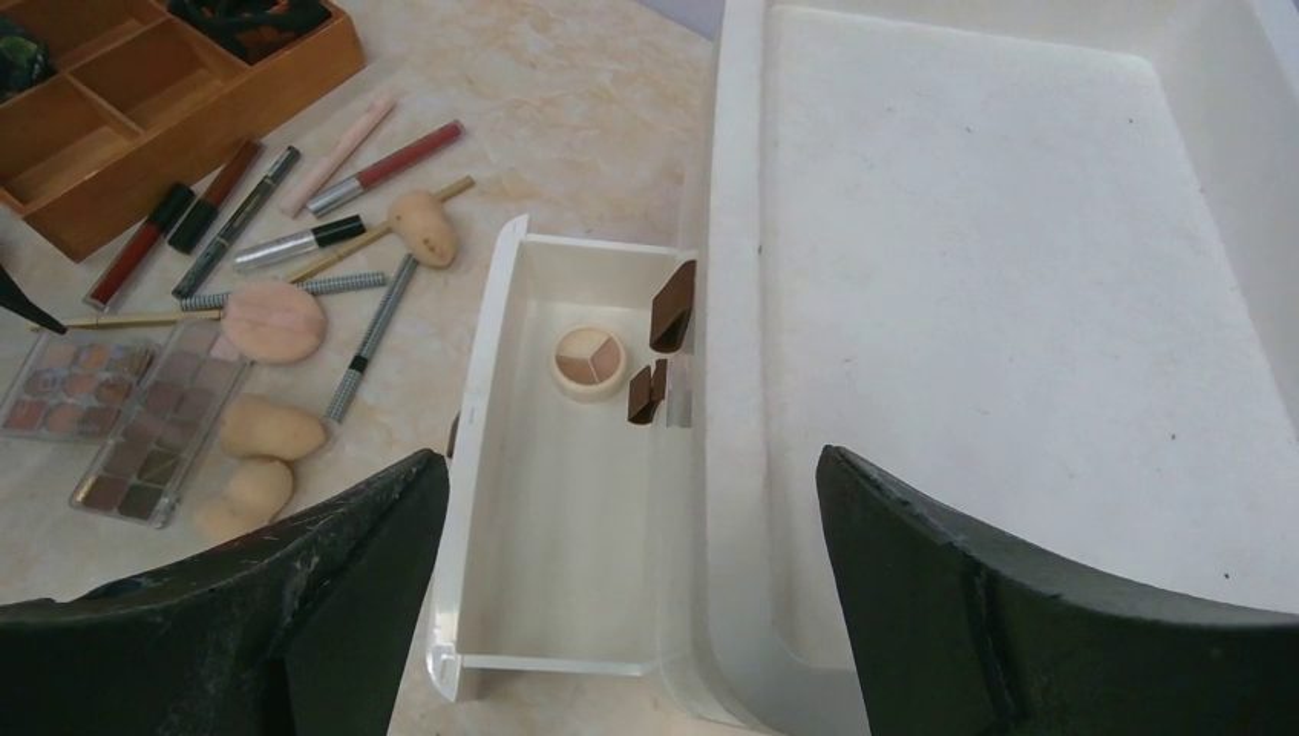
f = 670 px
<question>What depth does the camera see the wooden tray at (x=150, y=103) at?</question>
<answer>50.3 centimetres</answer>
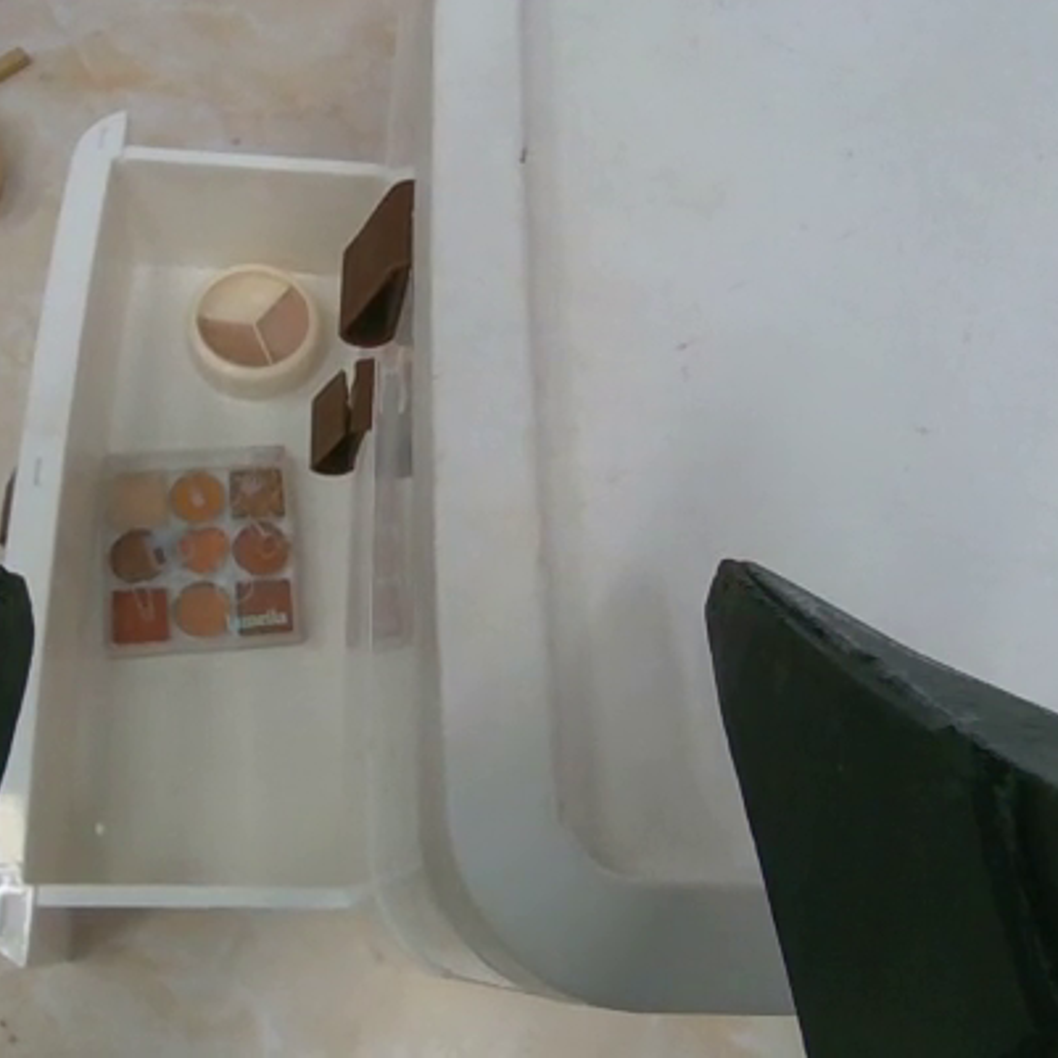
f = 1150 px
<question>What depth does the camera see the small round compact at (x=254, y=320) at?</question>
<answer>42.7 centimetres</answer>
